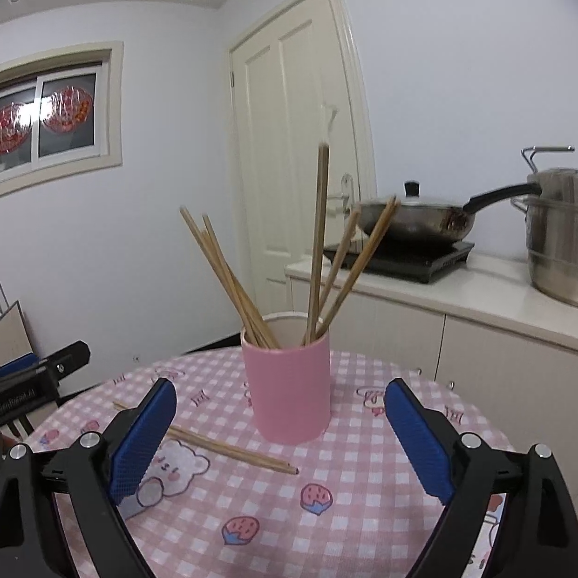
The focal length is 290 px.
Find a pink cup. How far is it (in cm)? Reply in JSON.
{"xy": [287, 379], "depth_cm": 23.4}
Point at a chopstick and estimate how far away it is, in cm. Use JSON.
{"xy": [383, 223], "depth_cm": 22.8}
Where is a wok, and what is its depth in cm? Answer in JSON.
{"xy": [425, 221], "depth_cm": 51.0}
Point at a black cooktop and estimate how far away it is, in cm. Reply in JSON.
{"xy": [417, 263], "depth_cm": 47.5}
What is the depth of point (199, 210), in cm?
154.3
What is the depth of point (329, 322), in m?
0.248
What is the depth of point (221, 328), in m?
1.802
